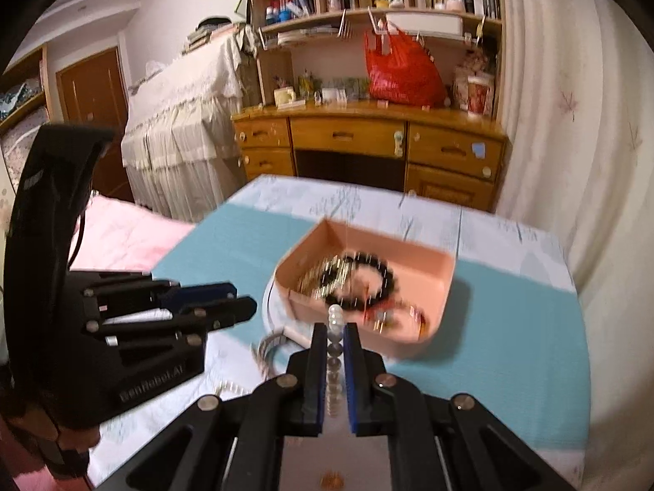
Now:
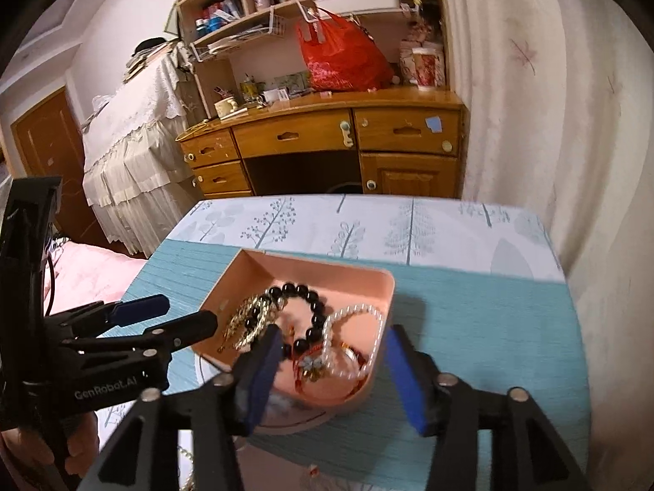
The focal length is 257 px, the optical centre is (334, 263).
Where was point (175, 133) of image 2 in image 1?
[229, 112]
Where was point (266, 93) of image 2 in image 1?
[324, 91]
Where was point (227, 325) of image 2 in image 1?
[300, 278]
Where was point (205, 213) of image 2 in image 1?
[270, 187]
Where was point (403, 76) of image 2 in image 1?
[455, 100]
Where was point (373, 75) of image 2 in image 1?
[429, 94]
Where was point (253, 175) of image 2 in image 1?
[299, 166]
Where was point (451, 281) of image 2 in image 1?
[489, 275]
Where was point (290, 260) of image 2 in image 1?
[367, 233]
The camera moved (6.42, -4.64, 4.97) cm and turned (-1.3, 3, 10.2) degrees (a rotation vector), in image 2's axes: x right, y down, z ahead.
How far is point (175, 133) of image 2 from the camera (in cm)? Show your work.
Match in image 1: (229, 112)
Lens distortion: too large to triangulate
Depth ≈ 100.6 cm
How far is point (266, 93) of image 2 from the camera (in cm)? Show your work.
Match in image 1: (324, 91)
Lens distortion: too large to triangulate
Depth ≈ 93.3 cm
